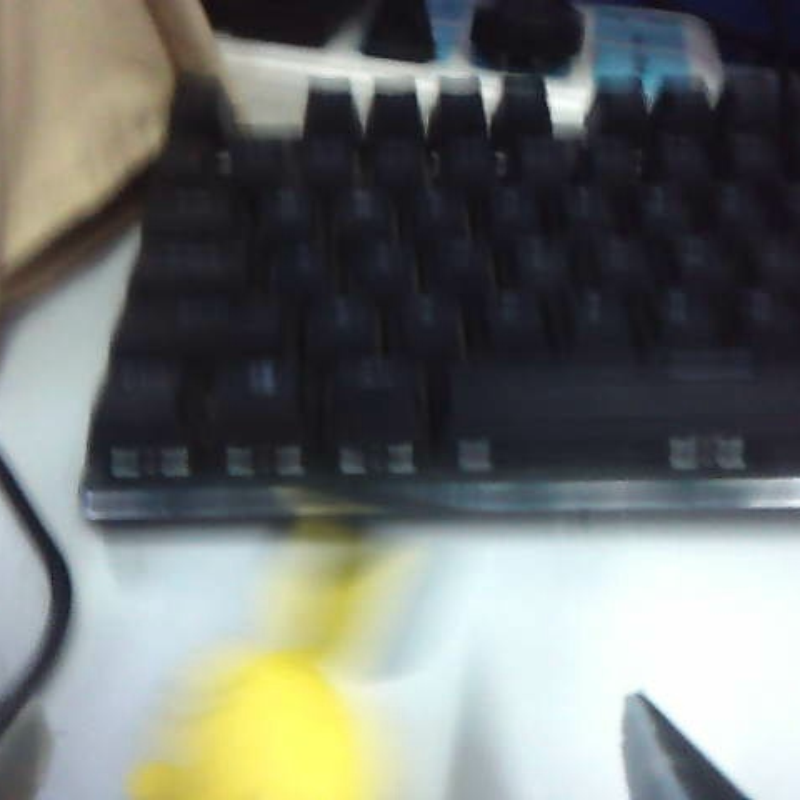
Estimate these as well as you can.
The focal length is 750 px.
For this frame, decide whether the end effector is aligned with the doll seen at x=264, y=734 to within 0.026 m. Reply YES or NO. NO
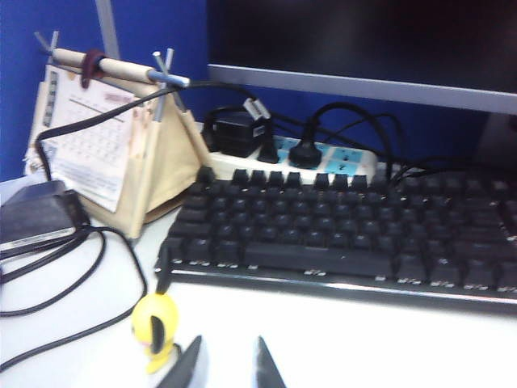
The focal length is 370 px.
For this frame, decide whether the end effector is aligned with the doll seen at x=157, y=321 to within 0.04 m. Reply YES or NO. NO
